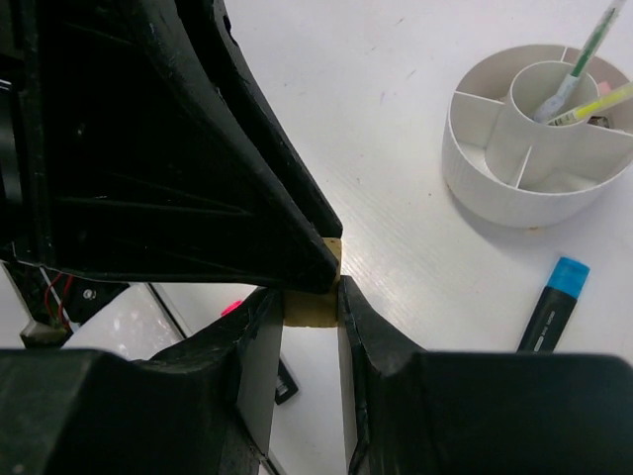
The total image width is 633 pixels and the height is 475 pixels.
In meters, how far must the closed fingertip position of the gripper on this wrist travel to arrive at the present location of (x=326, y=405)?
0.24

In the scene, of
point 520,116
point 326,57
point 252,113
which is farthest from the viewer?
point 326,57

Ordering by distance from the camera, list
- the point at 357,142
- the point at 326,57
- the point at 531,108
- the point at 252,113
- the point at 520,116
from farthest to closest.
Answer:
1. the point at 326,57
2. the point at 357,142
3. the point at 531,108
4. the point at 520,116
5. the point at 252,113

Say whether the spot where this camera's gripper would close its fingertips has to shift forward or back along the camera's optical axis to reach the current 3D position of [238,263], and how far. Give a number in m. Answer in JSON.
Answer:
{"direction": "back", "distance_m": 0.028}

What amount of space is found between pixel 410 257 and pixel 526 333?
0.12m

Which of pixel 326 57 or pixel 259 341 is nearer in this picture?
pixel 259 341

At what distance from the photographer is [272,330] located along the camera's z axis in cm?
10.8

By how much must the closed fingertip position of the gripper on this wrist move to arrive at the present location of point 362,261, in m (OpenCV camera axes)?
(0.043, 0.008, 0.243)

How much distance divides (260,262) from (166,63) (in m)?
0.06

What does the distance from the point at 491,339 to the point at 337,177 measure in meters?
0.22

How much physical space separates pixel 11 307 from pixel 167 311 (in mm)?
203

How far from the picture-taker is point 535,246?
36.7cm

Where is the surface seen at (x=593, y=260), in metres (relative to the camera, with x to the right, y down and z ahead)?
(0.248, 0.024, 0.354)

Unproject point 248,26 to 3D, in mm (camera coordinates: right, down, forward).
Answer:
(-107, -292, 539)

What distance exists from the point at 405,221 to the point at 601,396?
0.37m

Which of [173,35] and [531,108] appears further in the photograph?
[531,108]

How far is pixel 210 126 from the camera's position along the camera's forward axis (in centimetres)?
9.3

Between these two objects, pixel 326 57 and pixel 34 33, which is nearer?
pixel 34 33

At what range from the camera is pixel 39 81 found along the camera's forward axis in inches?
3.08

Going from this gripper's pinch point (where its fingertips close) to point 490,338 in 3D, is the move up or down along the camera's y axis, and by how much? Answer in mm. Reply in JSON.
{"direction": "down", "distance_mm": 74}

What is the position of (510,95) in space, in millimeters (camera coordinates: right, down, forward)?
(142, -107, 295)

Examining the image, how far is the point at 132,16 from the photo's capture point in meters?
0.08

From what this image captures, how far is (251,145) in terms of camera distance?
105 mm

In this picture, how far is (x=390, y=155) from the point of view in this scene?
429 millimetres

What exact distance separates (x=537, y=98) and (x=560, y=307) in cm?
17.8

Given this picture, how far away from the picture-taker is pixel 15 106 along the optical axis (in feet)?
0.27

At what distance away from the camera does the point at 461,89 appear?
13.35 inches
